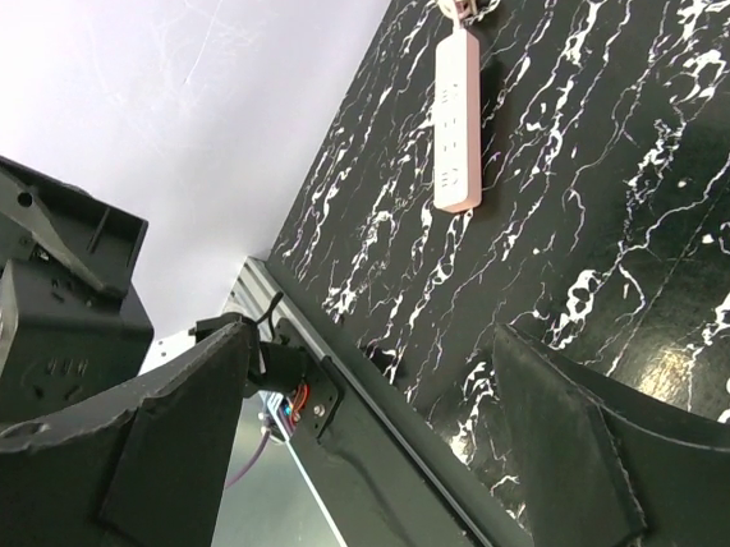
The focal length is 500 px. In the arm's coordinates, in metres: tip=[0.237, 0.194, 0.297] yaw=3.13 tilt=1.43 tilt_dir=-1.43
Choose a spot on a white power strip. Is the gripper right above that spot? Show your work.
White power strip: pixel (457, 111)
Where the gripper would land: (698, 437)
Gap right in the image ~ -0.120 m
Gap up in the image ~ 0.343 m
Image right, in the arm's axes = (cos(yaw), sin(yaw)) = (cos(3.13), sin(3.13)) = (-1.000, 0.012)
Image up, in the arm's axes = (-sin(yaw), cos(yaw)) = (-0.012, -1.000)
Move = gap right * image right + gap up * image up = -0.120 * (-1.000, 0.012) + 0.343 * (-0.012, -1.000) = (0.116, -0.344) m
Target = tip + move = (0.237, 0.194) + (0.116, -0.344) = (0.353, -0.150) m
Length of the move = sqrt(0.116**2 + (-0.344)**2) = 0.363 m
Lined up (within 0.02 m)? 0.363 >= 0.02, so no
